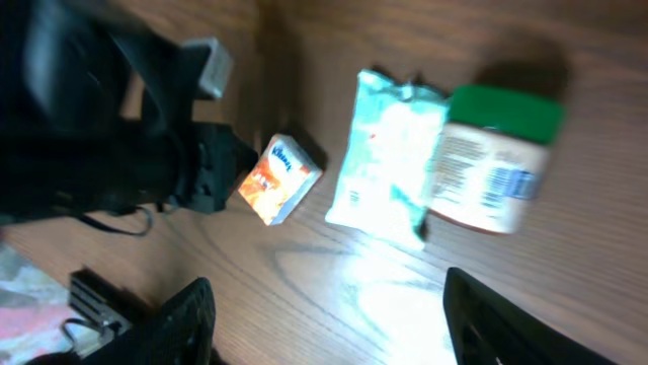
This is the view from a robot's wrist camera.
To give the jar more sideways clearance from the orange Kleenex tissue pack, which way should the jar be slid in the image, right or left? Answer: right
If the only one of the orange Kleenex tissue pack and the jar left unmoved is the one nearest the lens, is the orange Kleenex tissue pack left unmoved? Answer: no
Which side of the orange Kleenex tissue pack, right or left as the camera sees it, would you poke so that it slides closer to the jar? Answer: left
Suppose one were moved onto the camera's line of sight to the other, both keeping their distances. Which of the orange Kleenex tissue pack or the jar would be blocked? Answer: the orange Kleenex tissue pack
